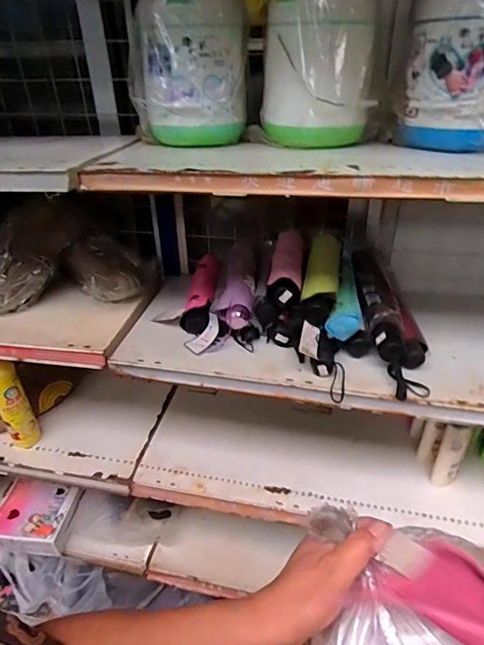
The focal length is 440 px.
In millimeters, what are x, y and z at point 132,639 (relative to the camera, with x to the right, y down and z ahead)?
(-83, 240, 331)

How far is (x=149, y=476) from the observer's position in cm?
87.0

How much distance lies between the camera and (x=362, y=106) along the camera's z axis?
0.633m

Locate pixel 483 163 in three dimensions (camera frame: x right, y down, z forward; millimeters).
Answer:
(333, -219, 602)

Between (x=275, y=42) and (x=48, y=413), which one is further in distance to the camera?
(x=48, y=413)

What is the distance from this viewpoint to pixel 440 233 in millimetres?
873

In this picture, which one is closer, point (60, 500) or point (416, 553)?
point (416, 553)

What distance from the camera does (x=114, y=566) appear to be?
1.000 metres

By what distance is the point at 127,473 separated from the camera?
0.884 metres

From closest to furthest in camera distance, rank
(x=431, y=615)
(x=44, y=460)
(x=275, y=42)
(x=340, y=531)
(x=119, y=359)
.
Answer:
1. (x=431, y=615)
2. (x=340, y=531)
3. (x=275, y=42)
4. (x=119, y=359)
5. (x=44, y=460)

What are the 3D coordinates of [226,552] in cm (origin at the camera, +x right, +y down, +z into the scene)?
(-3.6, 55.2, 105.0)

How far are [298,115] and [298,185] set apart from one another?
166 mm

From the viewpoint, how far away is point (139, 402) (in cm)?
110.5

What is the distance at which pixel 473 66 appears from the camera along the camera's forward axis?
567 mm

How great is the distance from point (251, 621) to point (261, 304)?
0.494m

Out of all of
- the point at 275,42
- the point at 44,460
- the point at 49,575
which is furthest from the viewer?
the point at 49,575

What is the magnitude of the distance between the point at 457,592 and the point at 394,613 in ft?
0.167

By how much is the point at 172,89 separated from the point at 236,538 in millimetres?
969

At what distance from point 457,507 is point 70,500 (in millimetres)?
848

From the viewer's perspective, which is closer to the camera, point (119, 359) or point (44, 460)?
point (119, 359)

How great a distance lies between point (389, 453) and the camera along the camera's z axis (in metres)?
0.940

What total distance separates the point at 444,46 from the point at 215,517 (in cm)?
103.4

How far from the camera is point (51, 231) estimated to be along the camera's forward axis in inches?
33.28
